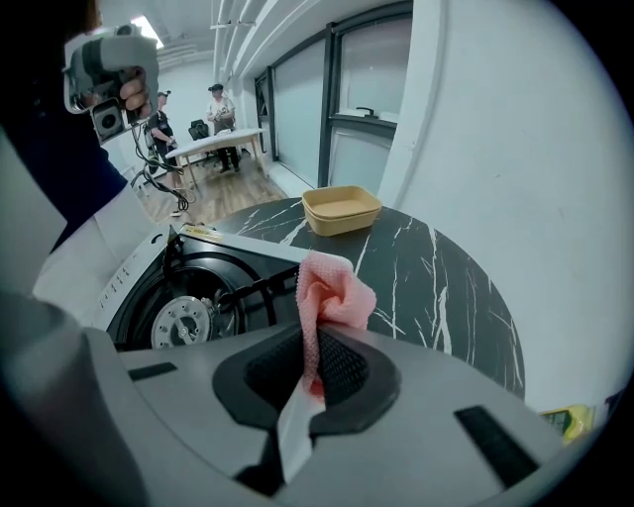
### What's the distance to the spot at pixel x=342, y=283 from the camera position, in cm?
Estimated at 10.2 cm.

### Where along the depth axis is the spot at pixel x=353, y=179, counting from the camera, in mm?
It's roughly 1279 mm from the lens.

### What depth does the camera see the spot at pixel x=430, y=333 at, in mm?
About 176 mm.

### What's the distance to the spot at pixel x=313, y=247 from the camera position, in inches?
It's roughly 11.4 in from the lens.

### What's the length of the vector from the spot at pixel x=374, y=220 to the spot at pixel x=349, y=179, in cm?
That's roughly 114.3 cm.

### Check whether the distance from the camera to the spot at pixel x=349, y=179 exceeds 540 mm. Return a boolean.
True

